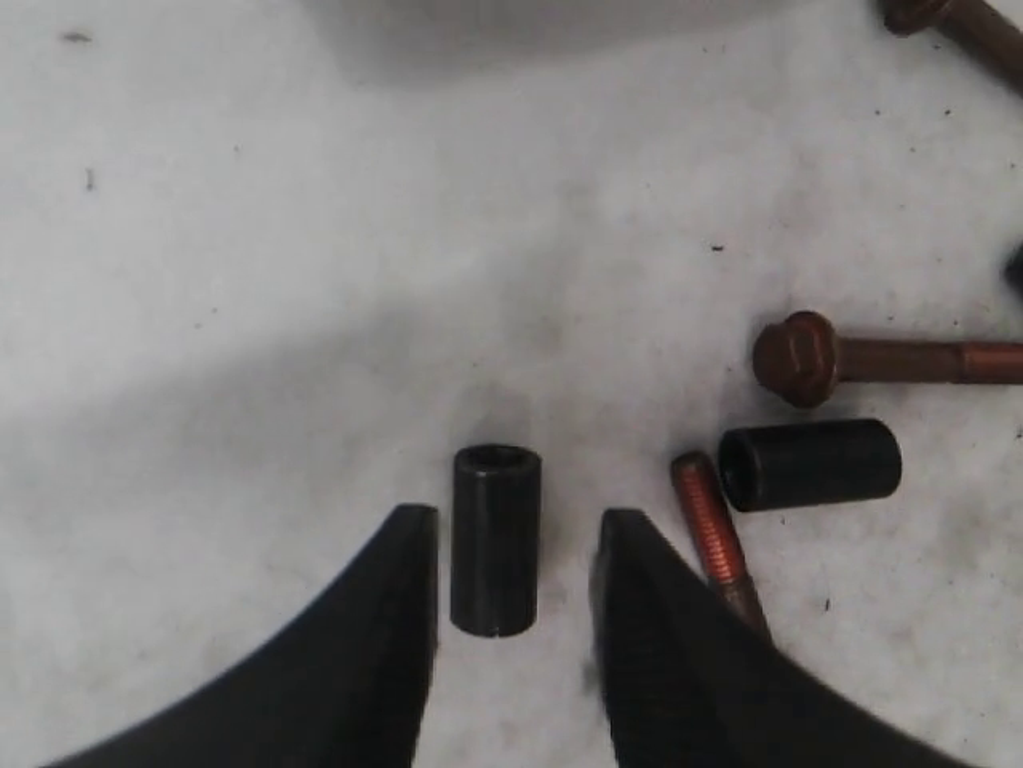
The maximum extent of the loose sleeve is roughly 3.7 cm.
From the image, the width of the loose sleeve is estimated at 1.8 cm.
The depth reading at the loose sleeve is 14.9 cm.
